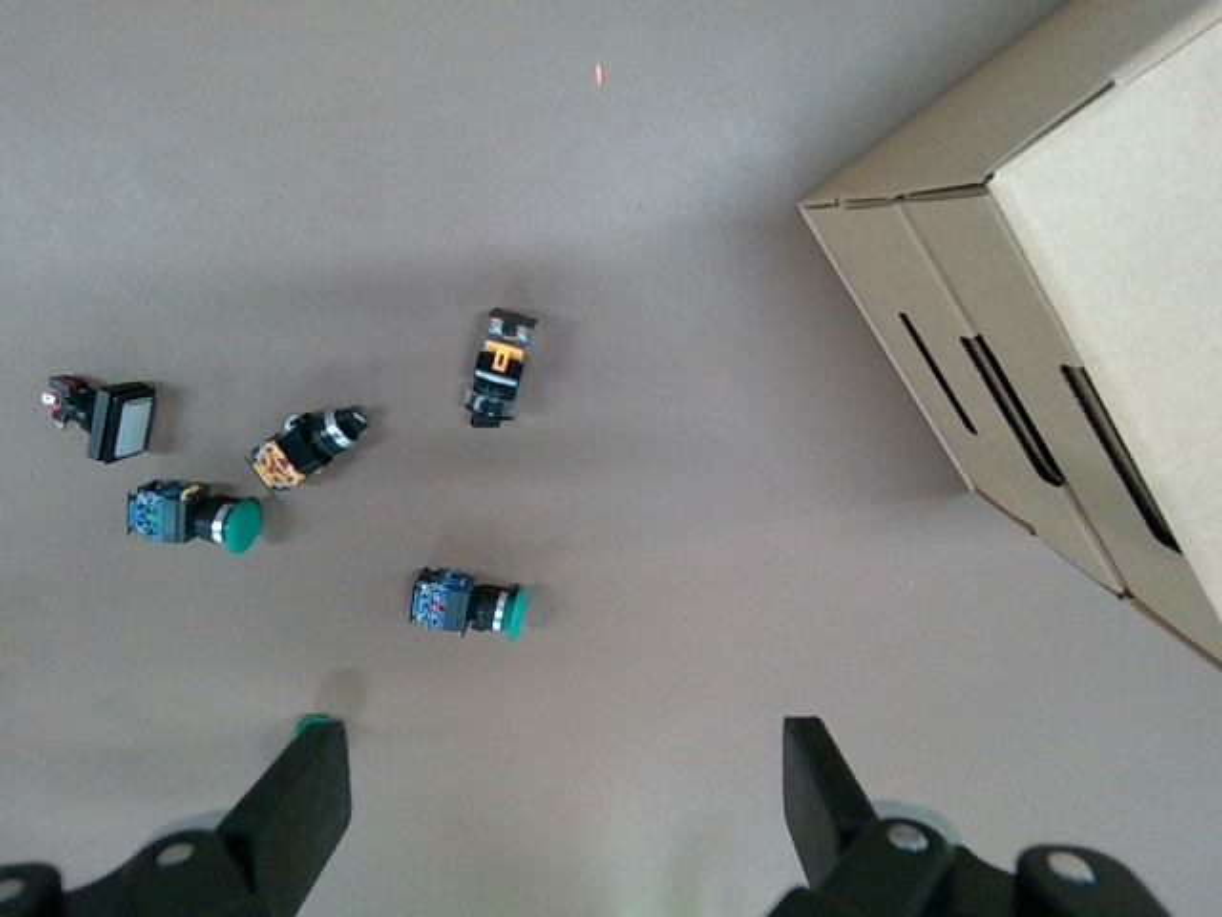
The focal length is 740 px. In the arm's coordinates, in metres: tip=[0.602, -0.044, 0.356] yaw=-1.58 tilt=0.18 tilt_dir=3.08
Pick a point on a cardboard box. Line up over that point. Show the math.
Cardboard box: at (1024, 243)
Going straight down, the gripper lands at: (598, 398)
Offset right in the image ≈ 0.146 m
Offset up in the image ≈ 0.102 m
Image right, in the arm's axes = (cos(yaw), sin(yaw)) = (cos(-1.58), sin(-1.58)) = (-0.009, -1.000)
Image up, in the arm's axes = (-sin(yaw), cos(yaw)) = (1.000, -0.009)
Move = offset right × image right + offset up × image up = 0.146 × (-0.009, -1.000) + 0.102 × (1.000, -0.009) = (0.101, -0.147) m
Target = tip + move = (0.602, -0.044) + (0.101, -0.147) = (0.703, -0.191) m
Distance to move = √(0.101² + (-0.147)²) = 0.178 m
Lined up before moving (within 0.02 m)? 0.178 ≥ 0.02, so no
